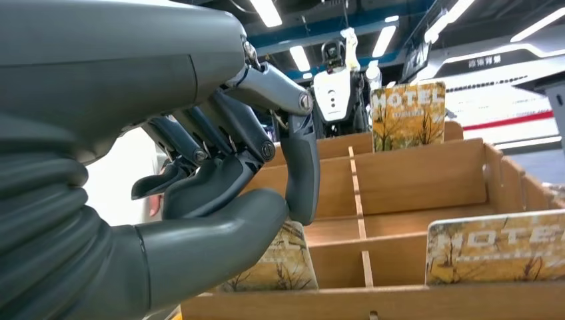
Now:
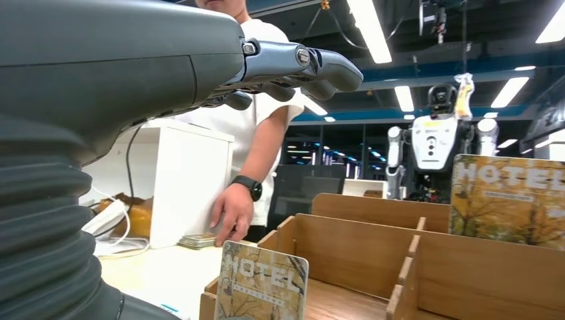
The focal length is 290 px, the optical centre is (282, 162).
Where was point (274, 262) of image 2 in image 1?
moved
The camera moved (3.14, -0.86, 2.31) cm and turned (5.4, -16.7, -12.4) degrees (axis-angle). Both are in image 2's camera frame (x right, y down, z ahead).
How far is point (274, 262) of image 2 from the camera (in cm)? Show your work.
In image 1: it moved, so can't triangulate
Estimated depth ≈ 13.8 cm
